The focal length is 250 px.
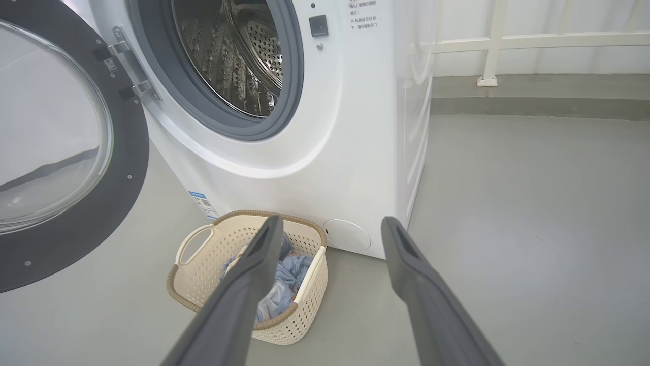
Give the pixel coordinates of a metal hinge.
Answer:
(141, 88)

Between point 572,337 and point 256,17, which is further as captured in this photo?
point 256,17

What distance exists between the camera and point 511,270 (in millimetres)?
500

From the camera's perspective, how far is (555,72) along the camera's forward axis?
1.00m

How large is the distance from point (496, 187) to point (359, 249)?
440mm

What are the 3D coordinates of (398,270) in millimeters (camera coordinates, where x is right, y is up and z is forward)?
(25, -23, 84)

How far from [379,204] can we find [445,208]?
31.4 cm

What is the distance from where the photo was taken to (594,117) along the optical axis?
2.706ft

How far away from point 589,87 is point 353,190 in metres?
1.09

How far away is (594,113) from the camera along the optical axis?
2.687 ft

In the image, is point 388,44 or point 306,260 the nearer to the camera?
point 388,44

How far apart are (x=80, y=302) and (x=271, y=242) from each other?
2.971 ft

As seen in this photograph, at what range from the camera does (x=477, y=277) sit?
505 mm

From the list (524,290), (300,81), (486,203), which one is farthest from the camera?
(486,203)

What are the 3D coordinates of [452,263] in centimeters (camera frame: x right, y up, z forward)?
(28.1, -13.3, 53.9)

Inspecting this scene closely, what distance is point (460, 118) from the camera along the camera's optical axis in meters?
0.99

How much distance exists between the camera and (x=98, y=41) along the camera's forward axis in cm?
42.2

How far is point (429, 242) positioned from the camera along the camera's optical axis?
59.1 cm
